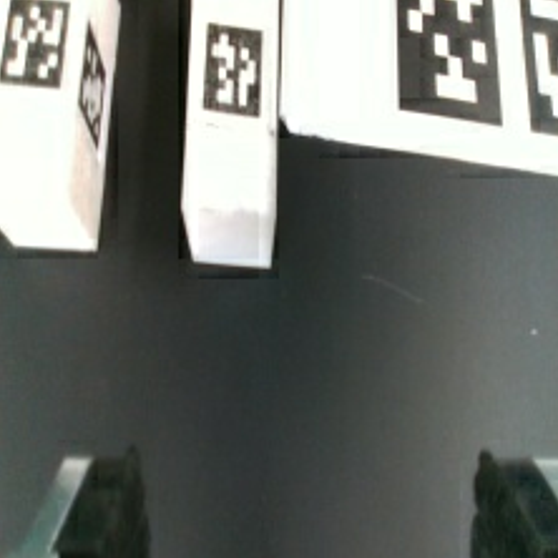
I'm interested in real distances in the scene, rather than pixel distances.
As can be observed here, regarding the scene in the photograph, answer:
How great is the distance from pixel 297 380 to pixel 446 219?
74 mm

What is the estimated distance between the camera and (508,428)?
6.03 inches

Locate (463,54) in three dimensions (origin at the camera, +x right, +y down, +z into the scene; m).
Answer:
(0.084, -0.058, 0.180)

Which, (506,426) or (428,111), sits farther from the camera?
(428,111)

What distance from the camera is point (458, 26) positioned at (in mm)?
183

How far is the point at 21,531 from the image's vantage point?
134 mm

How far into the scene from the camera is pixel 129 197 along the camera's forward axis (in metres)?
0.156

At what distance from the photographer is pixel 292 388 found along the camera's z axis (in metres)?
0.149

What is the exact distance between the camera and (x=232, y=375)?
0.148 meters

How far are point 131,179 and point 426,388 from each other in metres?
0.124

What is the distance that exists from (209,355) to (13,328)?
0.230 feet

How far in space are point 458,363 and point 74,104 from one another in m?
0.149

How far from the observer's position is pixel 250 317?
152 mm

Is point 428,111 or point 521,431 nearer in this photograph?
point 521,431

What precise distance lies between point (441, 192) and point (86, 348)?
0.145 m

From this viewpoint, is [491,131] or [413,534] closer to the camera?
[413,534]

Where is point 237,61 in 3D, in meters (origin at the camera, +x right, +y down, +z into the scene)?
(-0.014, -0.042, 0.137)

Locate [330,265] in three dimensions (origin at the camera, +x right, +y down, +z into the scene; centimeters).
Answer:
(2.1, -0.3, 15.8)

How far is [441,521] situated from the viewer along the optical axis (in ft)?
0.476

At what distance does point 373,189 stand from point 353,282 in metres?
0.025

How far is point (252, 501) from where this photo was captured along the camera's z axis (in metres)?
0.142
